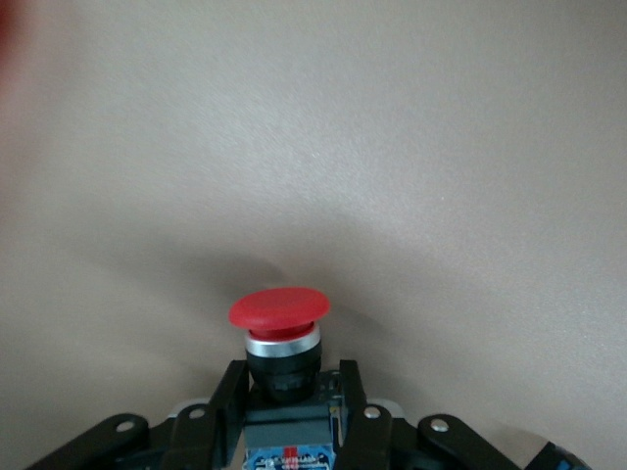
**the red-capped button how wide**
1.5 inches

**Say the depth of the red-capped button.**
5.7 inches

